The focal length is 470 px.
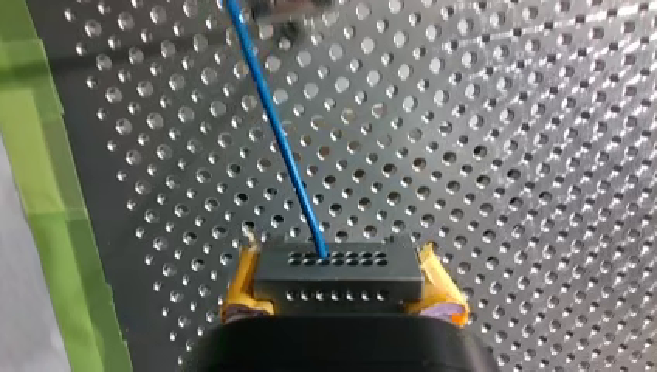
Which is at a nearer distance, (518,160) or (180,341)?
(518,160)

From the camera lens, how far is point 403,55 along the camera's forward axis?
0.950 feet

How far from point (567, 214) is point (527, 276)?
51 millimetres

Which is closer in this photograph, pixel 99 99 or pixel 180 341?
pixel 99 99

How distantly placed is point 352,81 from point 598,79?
0.157 meters

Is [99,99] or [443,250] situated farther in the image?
[443,250]

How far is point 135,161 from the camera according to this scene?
301mm

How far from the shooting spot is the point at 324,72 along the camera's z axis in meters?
0.293

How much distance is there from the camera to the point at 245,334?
0.080 m

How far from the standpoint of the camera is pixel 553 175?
1.030 feet

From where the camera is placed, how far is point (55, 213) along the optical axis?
0.307 meters

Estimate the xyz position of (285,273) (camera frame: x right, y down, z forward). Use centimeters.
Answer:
(-1.1, 1.9, 11.6)

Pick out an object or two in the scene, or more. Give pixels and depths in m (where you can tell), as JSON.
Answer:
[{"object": "blue cable", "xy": [279, 140]}, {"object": "black connector", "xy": [338, 268], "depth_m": 0.117}, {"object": "perforated table", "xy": [496, 155], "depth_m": 0.309}]

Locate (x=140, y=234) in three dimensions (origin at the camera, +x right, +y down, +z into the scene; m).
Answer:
(-0.128, 0.024, 0.314)

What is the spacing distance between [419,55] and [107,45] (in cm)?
19.0

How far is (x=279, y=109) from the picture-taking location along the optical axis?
29.5 cm

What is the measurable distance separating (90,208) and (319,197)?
15.0 cm

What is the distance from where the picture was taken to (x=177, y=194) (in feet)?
1.006
